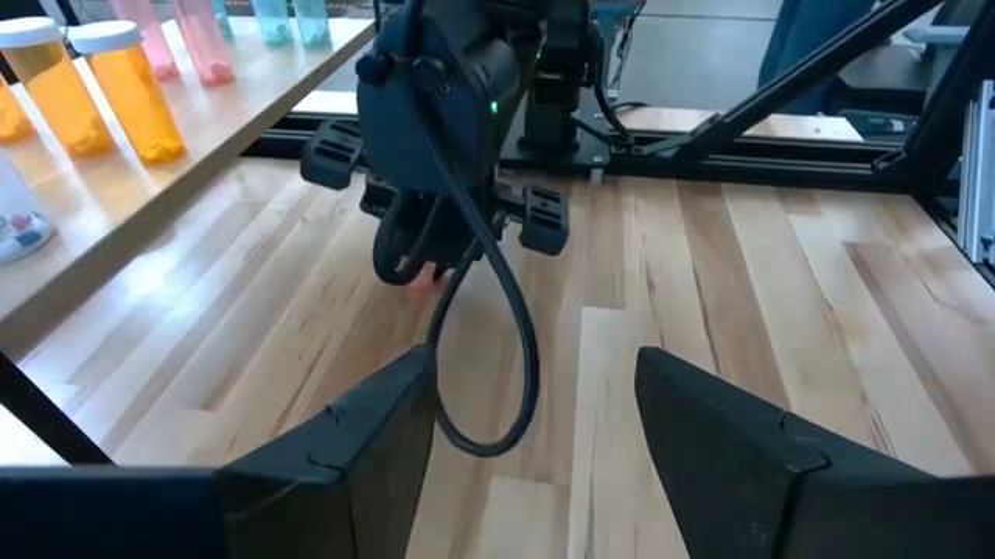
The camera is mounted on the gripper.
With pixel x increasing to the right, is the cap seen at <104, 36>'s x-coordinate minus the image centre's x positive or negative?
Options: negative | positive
negative
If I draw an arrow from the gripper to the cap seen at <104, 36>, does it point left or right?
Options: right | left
left
